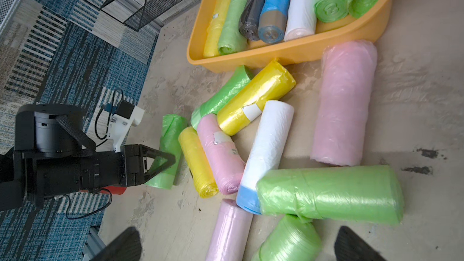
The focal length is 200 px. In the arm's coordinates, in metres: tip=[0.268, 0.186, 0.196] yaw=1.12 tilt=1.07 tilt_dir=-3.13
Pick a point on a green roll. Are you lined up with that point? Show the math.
Green roll: pixel (330, 195)
Spot straight below the gripper: (341, 234)
Error right in the image: about 0.008 m (as if seen from straight overhead; perspective puts the point's pixel left of the landing spot)
Error up in the image: about 0.034 m
Image right, in the arm's axes = (cos(yaw), sin(yaw)) = (cos(1.12), sin(1.12)) = (0.436, 0.900)
Image up, in the arm's axes = (-sin(yaw), cos(yaw)) = (-0.900, 0.436)
Move = error right * image right + error up * image up = 0.008 * (0.436, 0.900) + 0.034 * (-0.900, 0.436) = (-0.027, 0.022) m
Target = tip + move = (0.268, 0.186) + (-0.027, 0.022) = (0.241, 0.208) m
Length of the move = sqrt((-0.027)^2 + 0.022^2) = 0.035 m
Lined up (within 0.02 m)? 0.035 >= 0.02, so no
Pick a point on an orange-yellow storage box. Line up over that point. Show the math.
Orange-yellow storage box: pixel (279, 54)
Spot straight below the gripper: (341, 234)
Error right in the image: about -0.022 m
Error up in the image: about 0.209 m
Image right, in the arm's axes = (cos(yaw), sin(yaw)) = (cos(1.12), sin(1.12)) = (0.436, 0.900)
Image up, in the arm's axes = (-sin(yaw), cos(yaw)) = (-0.900, 0.436)
Move = error right * image right + error up * image up = -0.022 * (0.436, 0.900) + 0.209 * (-0.900, 0.436) = (-0.198, 0.071) m
Target = tip + move = (0.268, 0.186) + (-0.198, 0.071) = (0.070, 0.257) m
Length of the move = sqrt((-0.198)^2 + 0.071^2) = 0.210 m
Lined up to begin with (within 0.02 m)? 0.210 >= 0.02, so no
